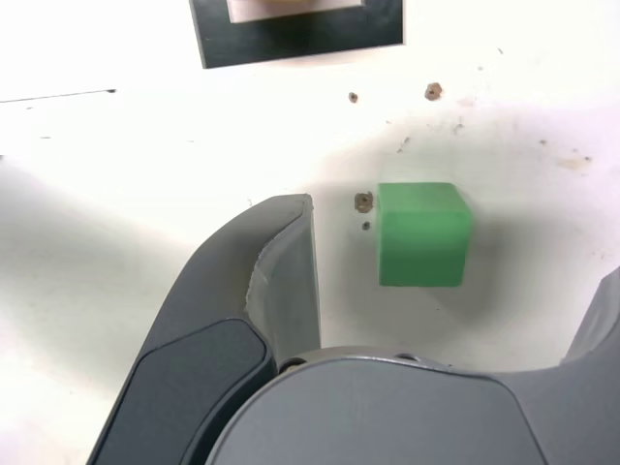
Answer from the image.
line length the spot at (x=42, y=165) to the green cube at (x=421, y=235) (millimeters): 217
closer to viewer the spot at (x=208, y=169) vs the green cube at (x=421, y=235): green cube at (x=421, y=235)
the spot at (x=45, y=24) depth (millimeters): 186
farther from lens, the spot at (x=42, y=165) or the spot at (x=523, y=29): spot at (x=42, y=165)
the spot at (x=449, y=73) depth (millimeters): 177
